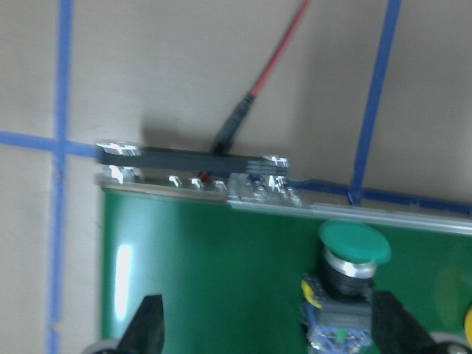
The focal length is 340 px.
The axial distance from the jaws to the green button is 0.057 m.
Seen from the wrist camera, the green button sits off the gripper axis vertically, at 0.010 m up.
Measured sideways from the fingers, the position of the green button is 0.062 m right.
